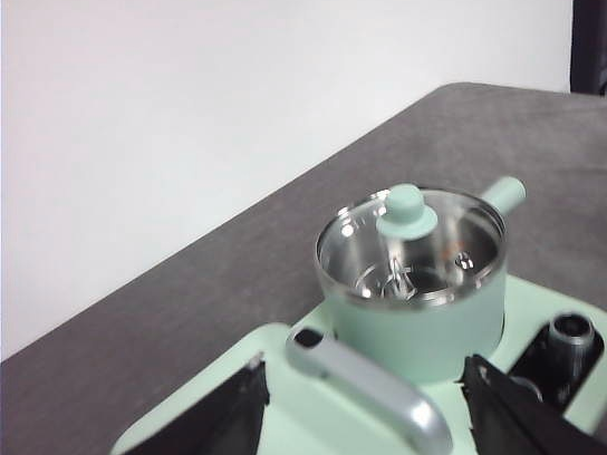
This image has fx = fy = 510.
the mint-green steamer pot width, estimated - 14.2 centimeters
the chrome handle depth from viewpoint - 32.9 centimeters
